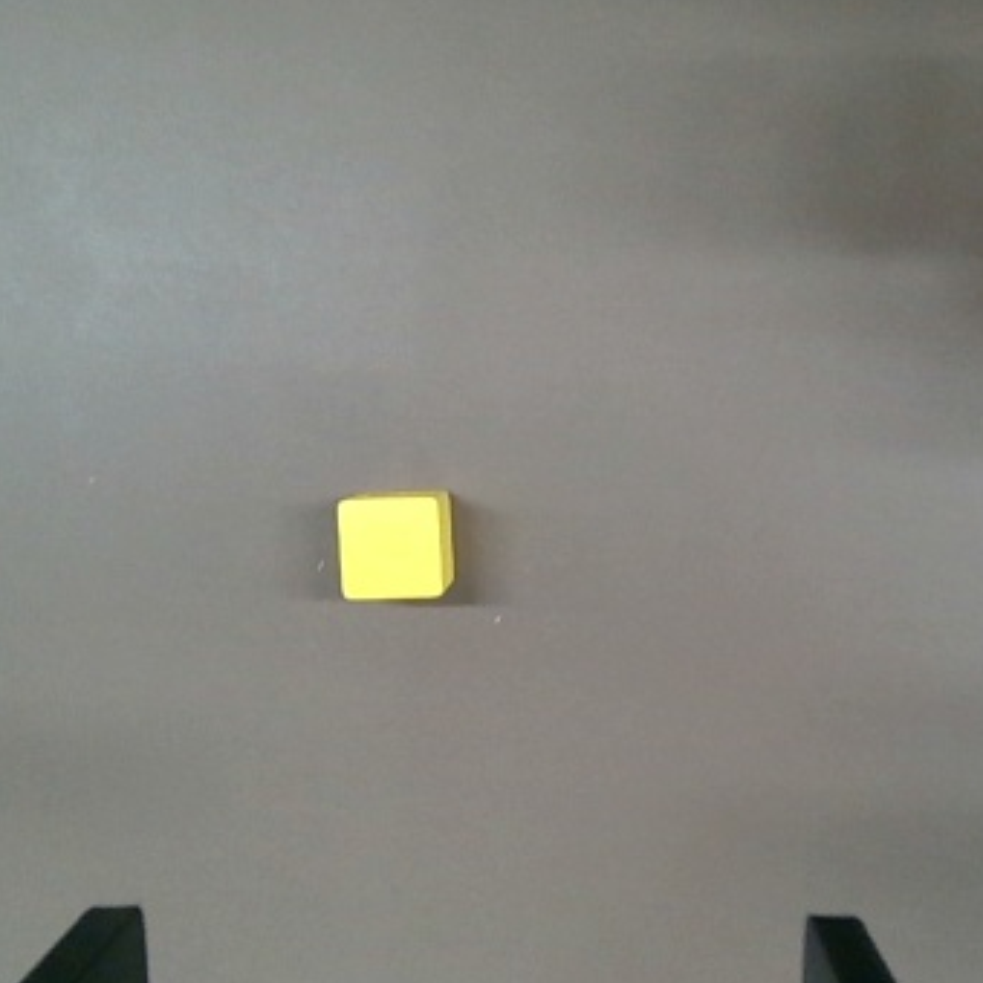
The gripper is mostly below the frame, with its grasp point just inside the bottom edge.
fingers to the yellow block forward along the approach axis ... 38.5 cm.
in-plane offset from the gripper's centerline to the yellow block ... Left by 6.5 cm / up by 1.7 cm.
